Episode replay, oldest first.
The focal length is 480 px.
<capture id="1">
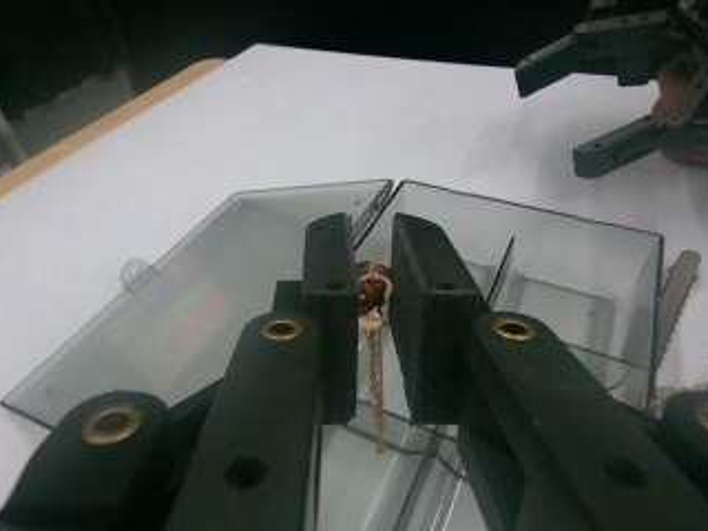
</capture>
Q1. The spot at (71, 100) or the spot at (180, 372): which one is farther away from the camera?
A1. The spot at (71, 100)

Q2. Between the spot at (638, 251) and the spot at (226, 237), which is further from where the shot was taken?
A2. The spot at (226, 237)

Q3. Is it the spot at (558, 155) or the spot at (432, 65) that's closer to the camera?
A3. The spot at (558, 155)

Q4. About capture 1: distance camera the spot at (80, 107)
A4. Around 205.5 cm

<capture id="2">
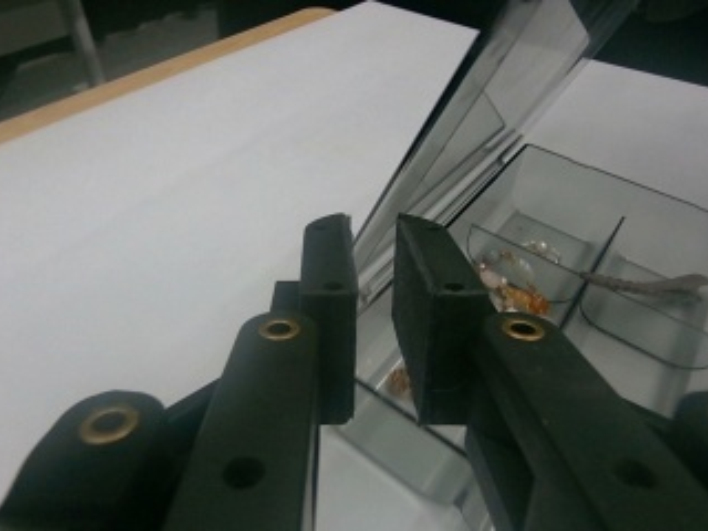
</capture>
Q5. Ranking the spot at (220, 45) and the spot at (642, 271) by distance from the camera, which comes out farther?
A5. The spot at (220, 45)

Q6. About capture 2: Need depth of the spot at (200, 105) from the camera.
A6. Around 37.4 cm

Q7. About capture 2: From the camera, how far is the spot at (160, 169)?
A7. Around 31.0 cm

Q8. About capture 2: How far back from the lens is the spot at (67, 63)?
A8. Around 172.1 cm

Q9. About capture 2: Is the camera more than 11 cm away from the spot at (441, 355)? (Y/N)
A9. N

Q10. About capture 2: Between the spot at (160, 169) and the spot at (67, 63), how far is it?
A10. Around 182.2 cm

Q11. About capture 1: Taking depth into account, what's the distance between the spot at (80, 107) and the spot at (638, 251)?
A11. Around 236.6 cm

